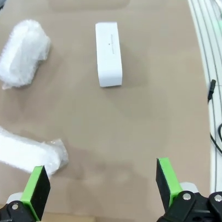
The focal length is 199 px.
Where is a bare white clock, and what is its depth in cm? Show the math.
Location: (108, 53)
Edge pixels: (97, 55), (120, 53)
Apparent size = √((120 − 97)² + (55 − 53)²) = 23 px
Real size ≈ 4.7 cm
Distance = focal length × real size / apparent size = 199 × 4.7 / 23 = 40.7 cm
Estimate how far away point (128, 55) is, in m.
0.457
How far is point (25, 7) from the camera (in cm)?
54.3
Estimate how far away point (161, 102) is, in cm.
42.0
